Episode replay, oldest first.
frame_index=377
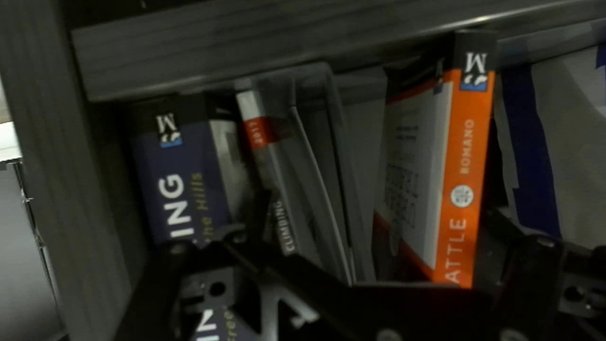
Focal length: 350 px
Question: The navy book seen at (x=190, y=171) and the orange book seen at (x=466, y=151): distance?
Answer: 10.3cm

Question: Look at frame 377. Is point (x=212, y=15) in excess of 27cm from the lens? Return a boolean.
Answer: false

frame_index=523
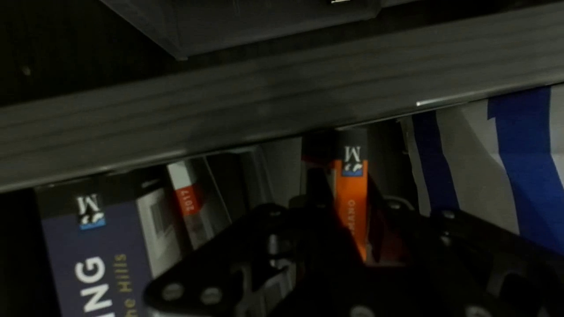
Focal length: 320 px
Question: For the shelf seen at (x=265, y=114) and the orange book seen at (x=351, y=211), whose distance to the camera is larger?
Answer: the orange book

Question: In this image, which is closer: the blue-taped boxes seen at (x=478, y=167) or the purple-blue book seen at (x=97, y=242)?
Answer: the purple-blue book

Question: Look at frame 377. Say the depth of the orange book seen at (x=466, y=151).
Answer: 12.1cm

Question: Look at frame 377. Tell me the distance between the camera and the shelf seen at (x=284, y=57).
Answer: 11.9cm

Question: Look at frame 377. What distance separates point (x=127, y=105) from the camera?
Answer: 13.5cm

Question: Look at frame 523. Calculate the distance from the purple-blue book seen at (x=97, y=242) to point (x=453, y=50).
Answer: 14.8cm

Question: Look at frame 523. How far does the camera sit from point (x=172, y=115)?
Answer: 10.3cm

